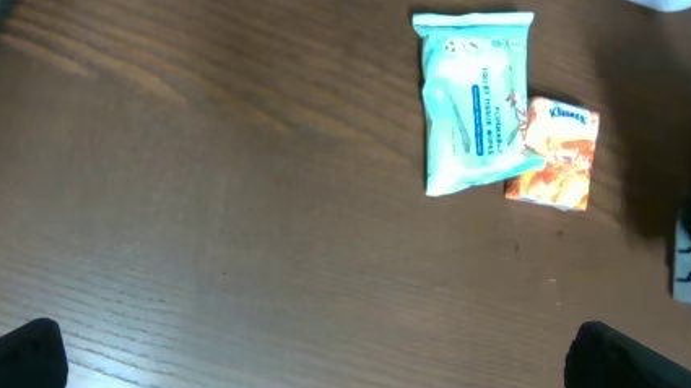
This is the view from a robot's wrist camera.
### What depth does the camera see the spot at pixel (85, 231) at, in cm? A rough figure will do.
Approximately 32 cm

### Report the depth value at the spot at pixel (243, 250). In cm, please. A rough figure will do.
Approximately 35 cm

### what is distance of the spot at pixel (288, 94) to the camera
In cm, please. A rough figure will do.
Approximately 36 cm

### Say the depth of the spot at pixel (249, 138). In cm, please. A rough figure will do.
Approximately 35 cm

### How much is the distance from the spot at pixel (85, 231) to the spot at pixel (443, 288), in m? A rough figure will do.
Approximately 0.25 m

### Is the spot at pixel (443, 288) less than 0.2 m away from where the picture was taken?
No

